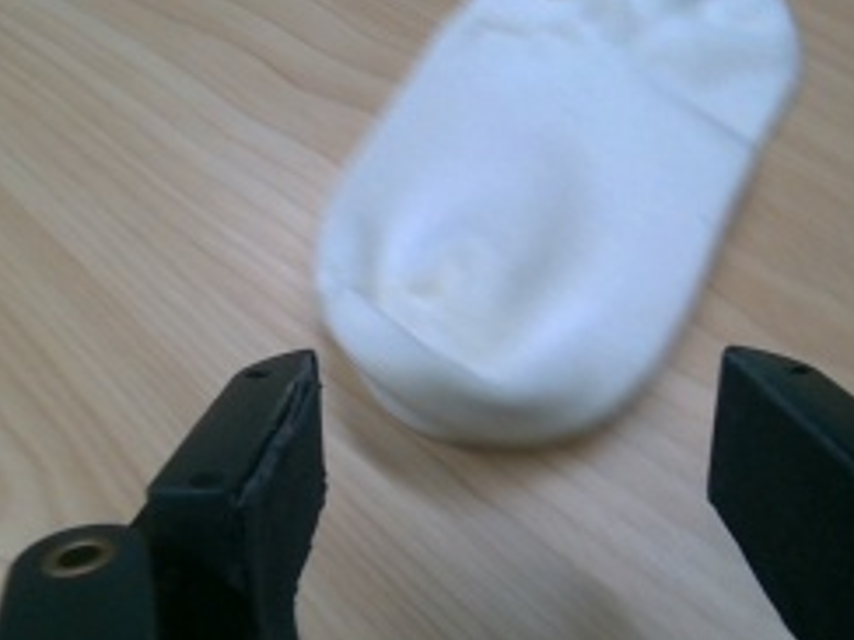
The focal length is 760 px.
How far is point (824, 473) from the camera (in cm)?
7.4
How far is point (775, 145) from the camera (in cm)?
18.9
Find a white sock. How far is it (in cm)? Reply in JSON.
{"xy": [526, 218], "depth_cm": 16.3}
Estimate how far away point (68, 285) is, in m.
0.155
